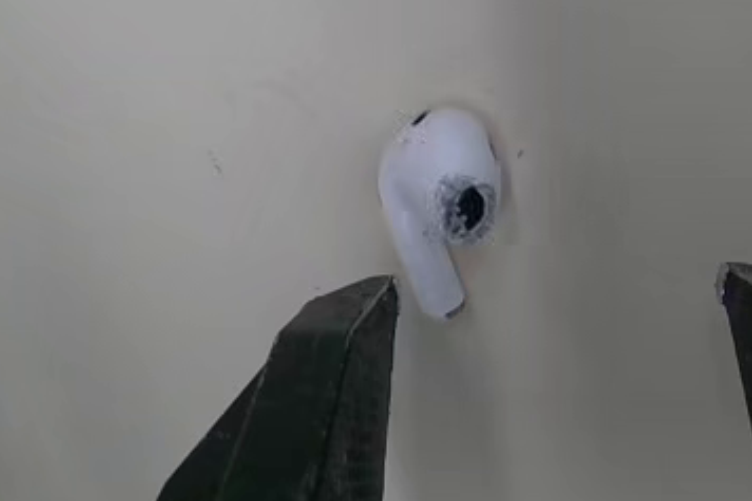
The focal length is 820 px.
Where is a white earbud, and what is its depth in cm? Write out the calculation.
Pixel: (440, 174)
Edge pixels: (439, 108), (439, 318)
Size in the image = 318 - 108 = 210 px
True size ≈ 3.1 cm
Depth = focal length · true size / size in the image = 820 · 3.1 / 210 = 12.1 cm
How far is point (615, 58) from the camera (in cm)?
11.0
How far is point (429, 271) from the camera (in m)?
0.117
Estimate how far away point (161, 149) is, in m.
0.116
